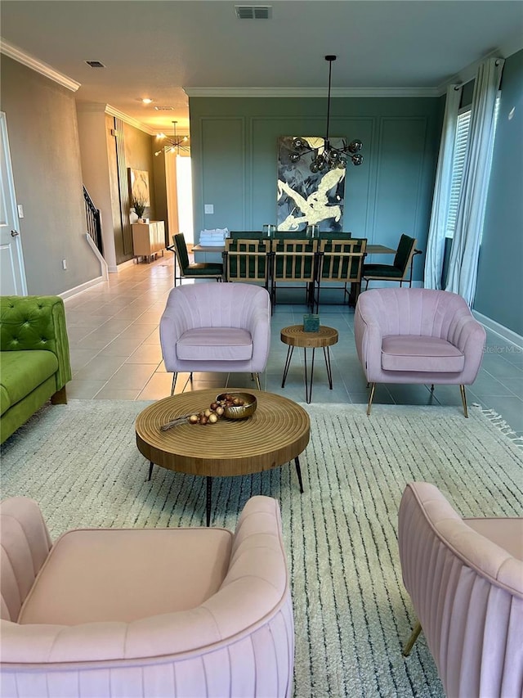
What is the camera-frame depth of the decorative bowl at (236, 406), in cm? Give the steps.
Opposite edges: (215, 402), (256, 402)
True span parallel to the image plane ~ 18.4 cm
Span in pixels = 256 - 215 = 41 px
Focal length ~ 470 px
Distance = focal length * true span / span in pixels = 470 * 18.4 / 41 = 210.9 cm
